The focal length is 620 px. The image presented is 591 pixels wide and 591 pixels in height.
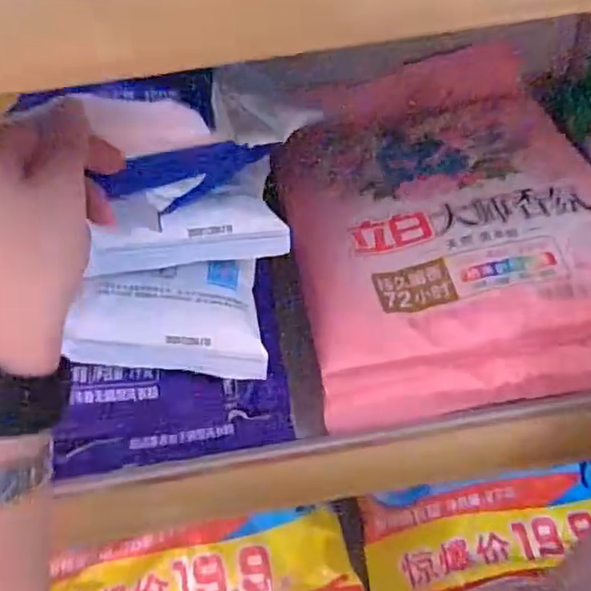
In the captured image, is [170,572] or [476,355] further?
[170,572]

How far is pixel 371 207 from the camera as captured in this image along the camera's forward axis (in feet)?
1.474

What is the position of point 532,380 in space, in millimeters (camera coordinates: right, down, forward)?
(145, 52, 381)

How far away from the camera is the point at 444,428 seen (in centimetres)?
38.4

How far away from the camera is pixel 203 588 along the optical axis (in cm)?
53.0

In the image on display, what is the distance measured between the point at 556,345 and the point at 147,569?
38.1 cm

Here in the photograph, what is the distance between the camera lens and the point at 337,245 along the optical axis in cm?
42.5

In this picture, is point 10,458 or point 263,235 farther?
point 263,235

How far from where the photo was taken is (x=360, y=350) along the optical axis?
1.265ft

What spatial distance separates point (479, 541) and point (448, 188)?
336 millimetres

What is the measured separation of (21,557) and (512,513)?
0.458 meters

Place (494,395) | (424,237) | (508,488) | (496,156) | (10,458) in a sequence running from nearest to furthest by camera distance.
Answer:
(10,458)
(494,395)
(424,237)
(496,156)
(508,488)

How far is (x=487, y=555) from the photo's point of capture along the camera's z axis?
57.5 centimetres

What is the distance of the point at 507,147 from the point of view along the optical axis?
476 mm

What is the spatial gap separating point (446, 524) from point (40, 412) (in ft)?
1.495

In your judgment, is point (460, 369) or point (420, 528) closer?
point (460, 369)

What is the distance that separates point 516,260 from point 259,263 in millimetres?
169

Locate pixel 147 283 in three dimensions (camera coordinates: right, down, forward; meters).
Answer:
(-0.079, -0.007, 0.337)

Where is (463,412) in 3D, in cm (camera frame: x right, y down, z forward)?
(10.3, 7.1, 38.3)

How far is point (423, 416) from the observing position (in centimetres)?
38.3

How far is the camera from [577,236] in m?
0.415

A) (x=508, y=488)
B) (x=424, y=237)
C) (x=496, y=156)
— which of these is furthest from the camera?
(x=508, y=488)

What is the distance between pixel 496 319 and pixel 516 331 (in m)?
0.014
